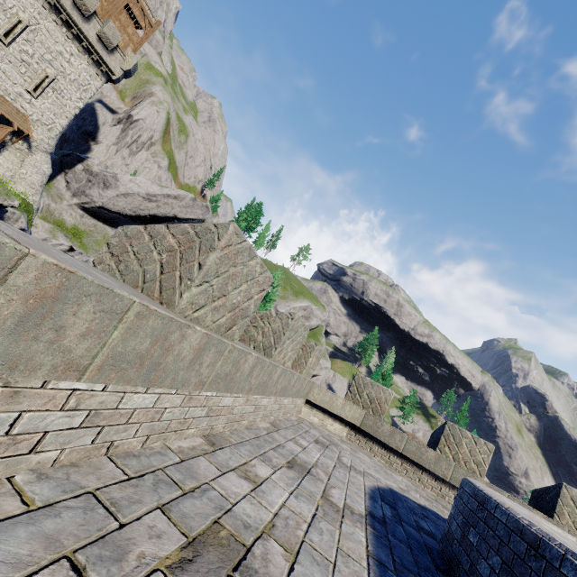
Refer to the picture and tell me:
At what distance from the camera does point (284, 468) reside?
3699 mm

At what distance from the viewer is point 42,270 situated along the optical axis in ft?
3.96

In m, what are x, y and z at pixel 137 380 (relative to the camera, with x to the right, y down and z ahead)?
(-1.03, 0.63, 1.97)

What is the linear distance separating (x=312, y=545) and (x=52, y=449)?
6.77 feet

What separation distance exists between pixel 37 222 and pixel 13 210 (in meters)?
11.3

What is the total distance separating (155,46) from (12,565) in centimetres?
9097

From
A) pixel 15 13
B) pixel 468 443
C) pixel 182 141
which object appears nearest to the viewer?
pixel 468 443

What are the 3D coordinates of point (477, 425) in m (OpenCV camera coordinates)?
(51.56, 37.28, 78.75)

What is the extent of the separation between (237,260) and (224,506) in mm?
2074

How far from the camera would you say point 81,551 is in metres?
1.30

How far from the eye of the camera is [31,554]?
1.16 m

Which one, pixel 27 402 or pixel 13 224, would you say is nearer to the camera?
pixel 27 402

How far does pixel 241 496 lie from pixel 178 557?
992 millimetres

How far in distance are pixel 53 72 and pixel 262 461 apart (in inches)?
1376

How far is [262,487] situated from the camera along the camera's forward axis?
285 centimetres

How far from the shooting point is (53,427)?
5.14ft

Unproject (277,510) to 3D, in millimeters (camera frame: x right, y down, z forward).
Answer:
(-103, 2027, 2631)

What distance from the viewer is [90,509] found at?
59.6 inches

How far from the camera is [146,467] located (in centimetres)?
212

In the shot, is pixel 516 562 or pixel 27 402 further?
pixel 516 562

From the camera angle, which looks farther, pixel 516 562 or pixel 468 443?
pixel 468 443

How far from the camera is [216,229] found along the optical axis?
2.68 m

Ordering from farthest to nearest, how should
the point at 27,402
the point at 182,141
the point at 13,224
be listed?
the point at 182,141
the point at 13,224
the point at 27,402
